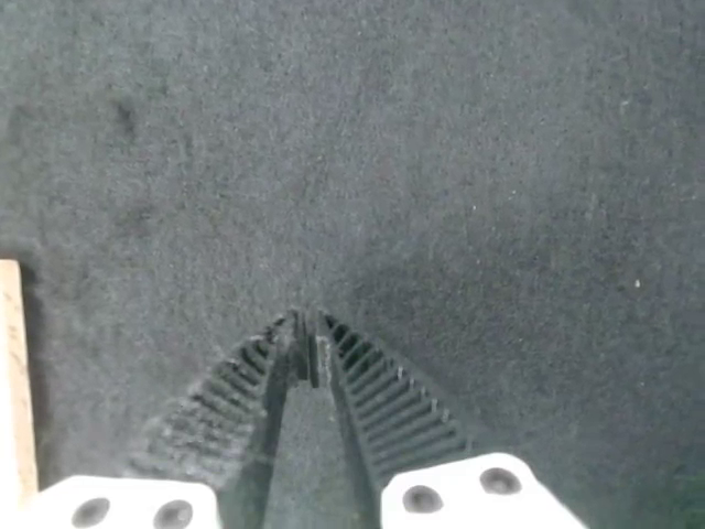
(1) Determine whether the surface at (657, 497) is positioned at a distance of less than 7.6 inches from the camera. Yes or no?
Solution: yes
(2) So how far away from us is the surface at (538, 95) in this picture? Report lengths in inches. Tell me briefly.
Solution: Estimated at 5.3 inches.
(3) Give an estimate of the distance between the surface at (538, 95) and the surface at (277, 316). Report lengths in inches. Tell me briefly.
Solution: The distance is about 3.6 inches.
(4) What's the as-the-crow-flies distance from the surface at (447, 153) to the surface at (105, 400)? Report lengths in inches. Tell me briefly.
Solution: I'd say 4.6 inches.
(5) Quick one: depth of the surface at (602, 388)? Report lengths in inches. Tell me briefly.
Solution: Somewhere near 5.4 inches.
